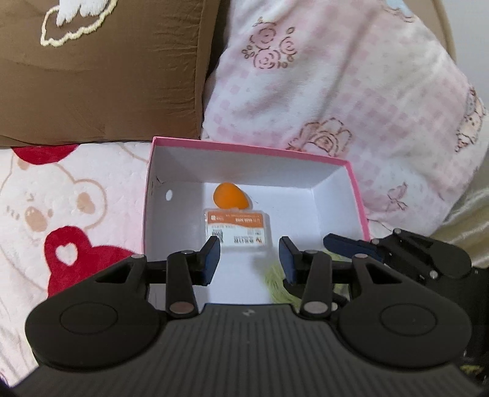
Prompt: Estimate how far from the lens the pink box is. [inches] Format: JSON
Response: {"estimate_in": 11.0}

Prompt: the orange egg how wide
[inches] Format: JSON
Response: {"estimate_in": 2.0}

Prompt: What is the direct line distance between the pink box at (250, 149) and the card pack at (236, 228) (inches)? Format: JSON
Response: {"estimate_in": 4.4}

